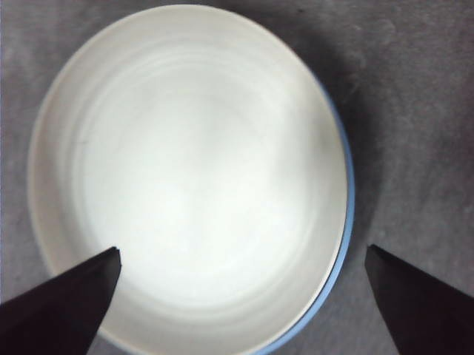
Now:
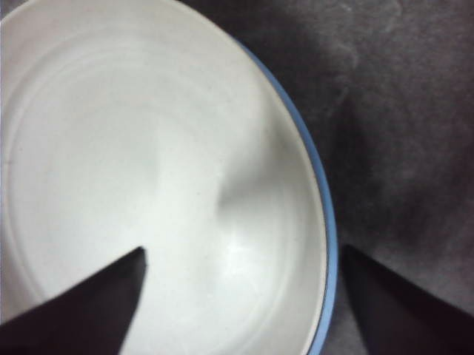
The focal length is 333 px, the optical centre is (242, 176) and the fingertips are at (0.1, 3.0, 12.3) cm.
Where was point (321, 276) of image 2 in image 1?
[342, 214]
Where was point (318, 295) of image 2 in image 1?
[340, 227]
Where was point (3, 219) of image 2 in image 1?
[72, 189]
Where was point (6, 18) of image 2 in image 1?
[110, 27]
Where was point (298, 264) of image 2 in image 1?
[322, 210]
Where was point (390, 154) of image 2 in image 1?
[388, 128]
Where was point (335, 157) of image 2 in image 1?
[348, 132]
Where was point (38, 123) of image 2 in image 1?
[112, 111]
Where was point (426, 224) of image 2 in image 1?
[415, 177]
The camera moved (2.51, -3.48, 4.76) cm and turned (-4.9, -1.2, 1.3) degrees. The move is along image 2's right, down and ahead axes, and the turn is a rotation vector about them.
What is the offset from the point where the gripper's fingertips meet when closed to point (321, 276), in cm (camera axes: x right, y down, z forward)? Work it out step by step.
Match in image 1: (342, 214)
Lens distortion: small
With the camera's turn undone = (342, 214) rotated by (4.9, 1.2, -1.3) degrees = (350, 183)
Parallax in y = 183 - 276 = -93 px
Pixels from centre = 183 - 176 = 7 px
Depth = (focal length * move down - pixels from centre * move ahead) / parallax = (333 * (-3.48) - 7 * 4.76) / (-93) = (-1158.84 - 33.32) / (-93) = -1192.16 / (-93) = 12.8 cm
Right of the camera = (x - centre x) * depth / focal length = (321 - 242) * 12.8 / 333 = 3.0 cm
Down from the camera = (y - centre y) * depth / focal length = (276 - 176) * 12.8 / 333 = 3.8 cm
From the fingertips = (right, down, depth) - fingertips = (3.0, 3.8, 12.8) - (0.1, 3.0, 12.3) = (2.9, 0.8, 0.5) cm
Would the fingertips close on that exact spot? maybe
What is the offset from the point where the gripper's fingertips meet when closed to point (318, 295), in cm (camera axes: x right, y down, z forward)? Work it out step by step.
Match in image 1: (340, 227)
Lens distortion: small
With the camera's turn undone = (340, 227) rotated by (4.9, 1.2, -1.3) degrees = (348, 196)
Parallax in y = 196 - 295 = -99 px
Pixels from centre = 196 - 176 = 20 px
Depth = (focal length * move down - pixels from centre * move ahead) / parallax = (333 * (-3.48) - 20 * 4.76) / (-99) = (-1158.84 - 95.2) / (-99) = -1254.04 / (-99) = 12.7 cm
Right of the camera = (x - centre x) * depth / focal length = (318 - 242) * 12.7 / 333 = 2.9 cm
Down from the camera = (y - centre y) * depth / focal length = (295 - 176) * 12.7 / 333 = 4.5 cm
From the fingertips = (right, down, depth) - fingertips = (2.9, 4.5, 12.7) - (0.1, 3.0, 12.3) = (2.8, 1.5, 0.4) cm
Would the fingertips close on that exact spot? maybe
